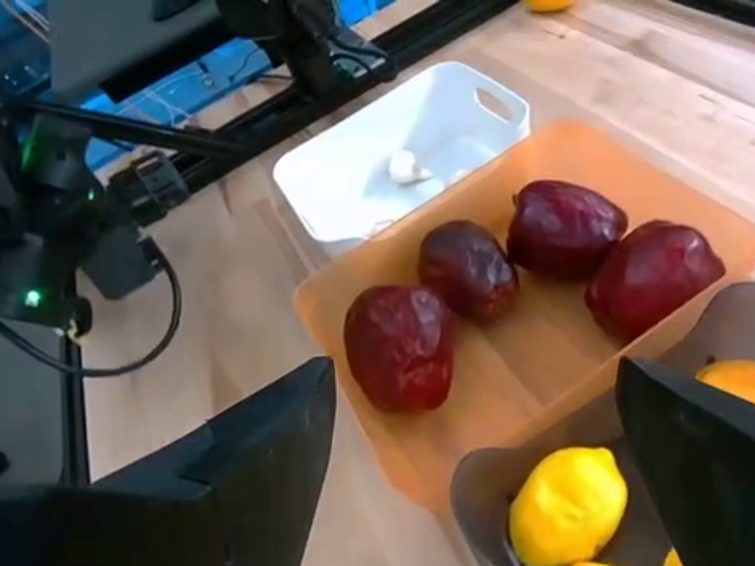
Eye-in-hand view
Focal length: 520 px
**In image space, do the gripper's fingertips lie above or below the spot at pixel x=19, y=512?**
Above

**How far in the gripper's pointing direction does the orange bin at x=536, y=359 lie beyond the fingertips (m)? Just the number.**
0.225

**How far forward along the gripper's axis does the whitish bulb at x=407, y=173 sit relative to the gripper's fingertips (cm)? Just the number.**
40.0

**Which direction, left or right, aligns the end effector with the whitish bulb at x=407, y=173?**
left

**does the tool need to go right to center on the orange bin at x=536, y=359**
Yep

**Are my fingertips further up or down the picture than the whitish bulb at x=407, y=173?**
Down

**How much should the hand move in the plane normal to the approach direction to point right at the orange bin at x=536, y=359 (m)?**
right: 0.055, down: 0.115

